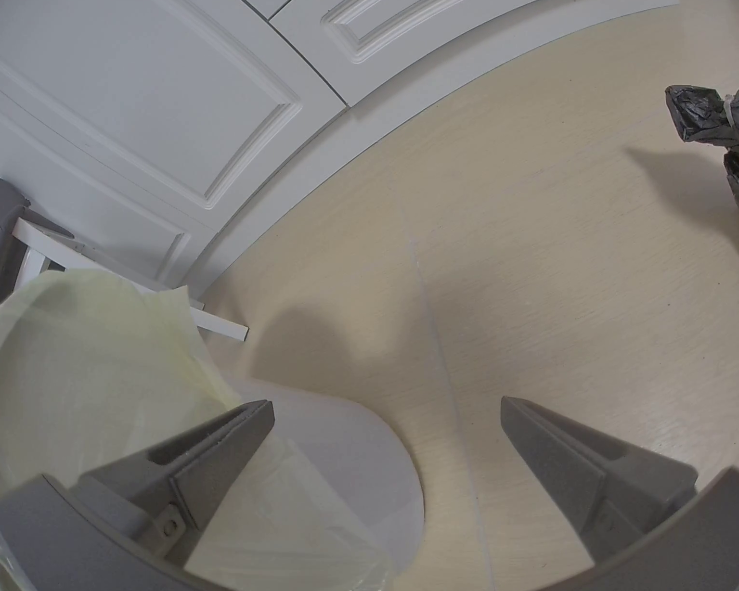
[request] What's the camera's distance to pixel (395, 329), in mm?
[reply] 240
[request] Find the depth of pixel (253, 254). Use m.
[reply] 0.555
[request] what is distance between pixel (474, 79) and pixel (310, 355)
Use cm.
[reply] 49.8
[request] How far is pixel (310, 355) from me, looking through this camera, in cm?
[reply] 30.4
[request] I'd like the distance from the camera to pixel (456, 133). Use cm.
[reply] 28.7
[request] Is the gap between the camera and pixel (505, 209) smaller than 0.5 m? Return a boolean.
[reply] True
